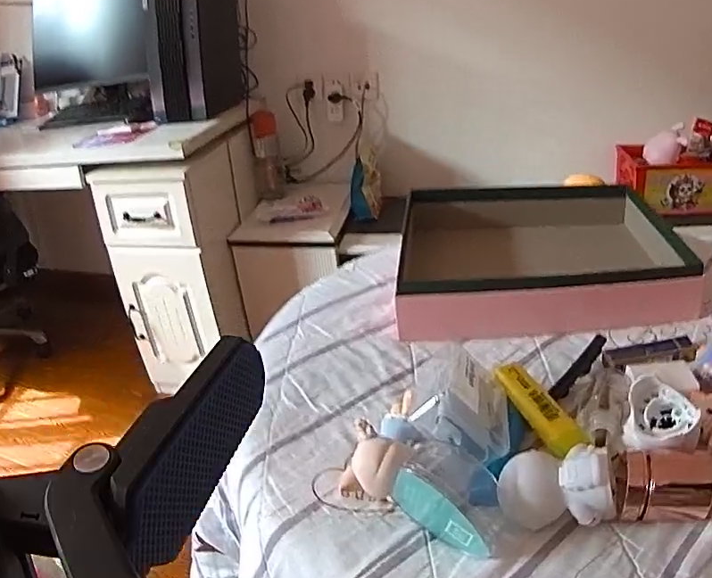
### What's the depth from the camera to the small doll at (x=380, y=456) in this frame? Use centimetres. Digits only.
33.3

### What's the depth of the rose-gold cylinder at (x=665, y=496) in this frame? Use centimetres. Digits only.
26.0

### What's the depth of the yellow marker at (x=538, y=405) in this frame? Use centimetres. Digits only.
35.9

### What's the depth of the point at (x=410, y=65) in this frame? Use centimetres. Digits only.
151.4

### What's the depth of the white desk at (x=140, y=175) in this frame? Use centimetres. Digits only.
122.1

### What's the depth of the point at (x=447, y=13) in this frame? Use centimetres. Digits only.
142.3

